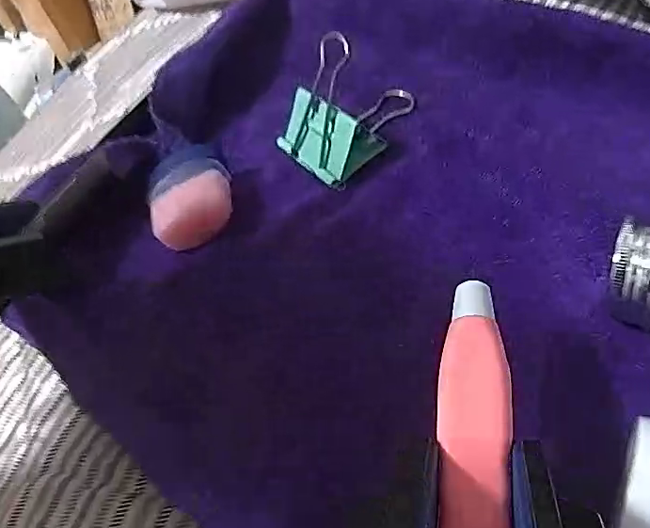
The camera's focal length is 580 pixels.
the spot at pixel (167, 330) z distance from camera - 211 millimetres
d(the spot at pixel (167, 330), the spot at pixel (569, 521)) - 163 millimetres
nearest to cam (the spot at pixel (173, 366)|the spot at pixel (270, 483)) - The spot at pixel (270, 483)
